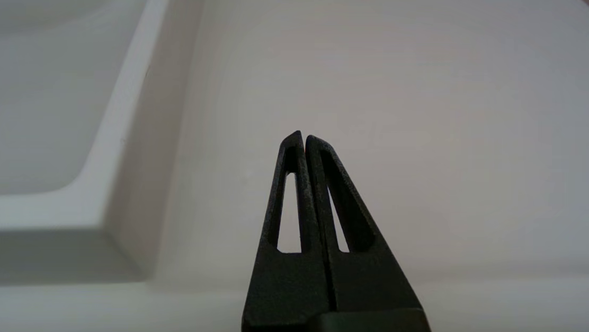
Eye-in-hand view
Between the spot at pixel (115,280) and the spot at pixel (44,120), the lens is nearest to the spot at pixel (115,280).
Between the spot at pixel (125,144) and the spot at pixel (524,317), the one that comes first in depth is the spot at pixel (125,144).
The spot at pixel (115,280) and the spot at pixel (242,131) sit about 13.0 cm from each other.
Of the spot at pixel (45,304) and the spot at pixel (242,131), the lower depth value goes to the spot at pixel (45,304).
